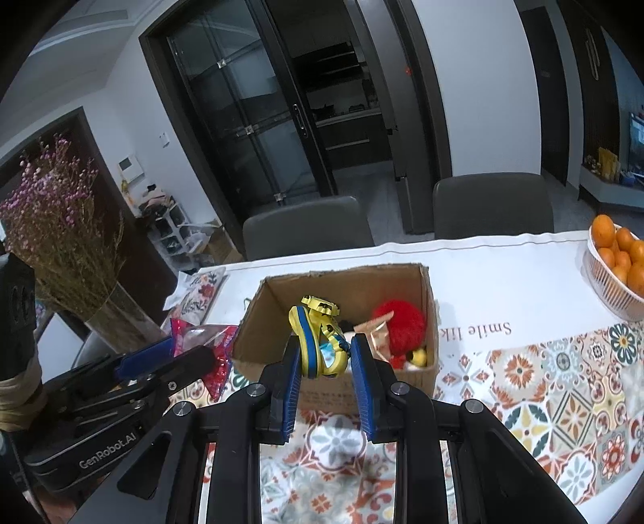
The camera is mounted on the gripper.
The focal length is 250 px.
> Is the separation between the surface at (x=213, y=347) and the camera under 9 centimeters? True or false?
False
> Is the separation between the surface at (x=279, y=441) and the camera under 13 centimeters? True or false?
True
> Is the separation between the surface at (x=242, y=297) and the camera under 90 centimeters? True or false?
True
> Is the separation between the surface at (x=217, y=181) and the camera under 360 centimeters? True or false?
True
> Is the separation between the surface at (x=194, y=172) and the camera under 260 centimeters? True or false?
True
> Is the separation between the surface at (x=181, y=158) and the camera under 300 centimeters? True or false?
True
